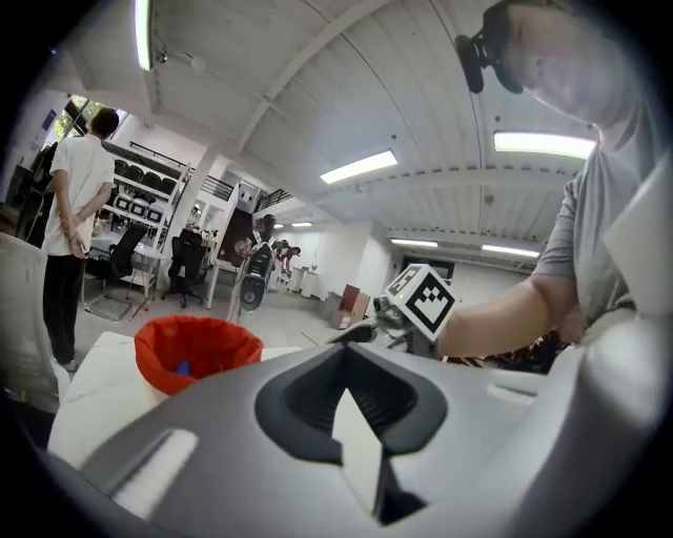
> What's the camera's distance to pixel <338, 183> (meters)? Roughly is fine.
2.98 m
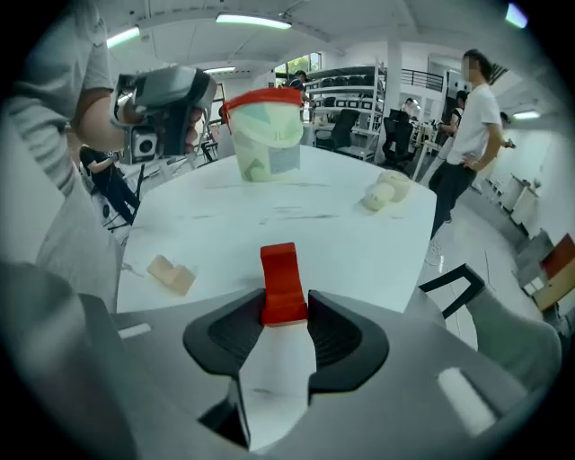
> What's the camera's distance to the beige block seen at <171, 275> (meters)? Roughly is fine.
0.13 m
